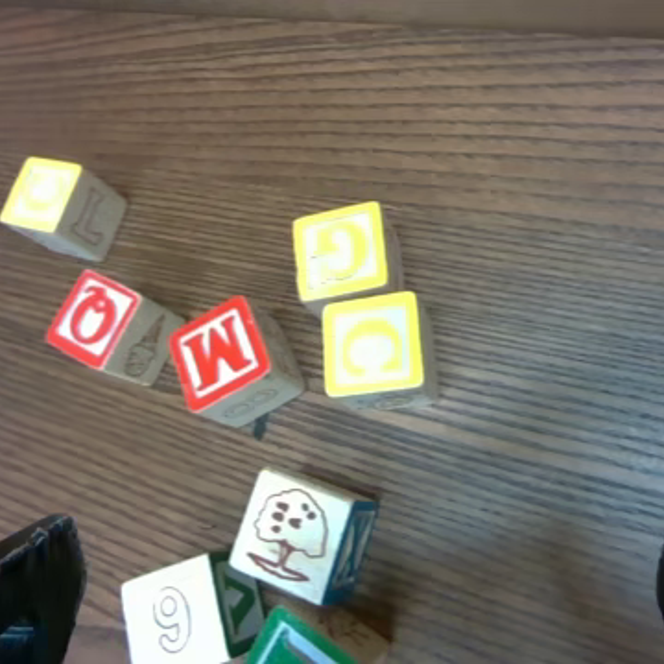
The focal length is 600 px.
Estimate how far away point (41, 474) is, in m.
0.232
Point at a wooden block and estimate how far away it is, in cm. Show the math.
Location: (305, 532)
Edge pixels: (285, 591), (322, 481)
Apparent span = sqrt((322 - 285)**2 + (591 - 481)**2) = 116 px
True span ~ 3.1 cm
Distance = focal length * true span / apparent span = 600 * 3.1 / 116 = 16.0 cm
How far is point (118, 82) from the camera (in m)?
0.283
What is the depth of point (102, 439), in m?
0.229
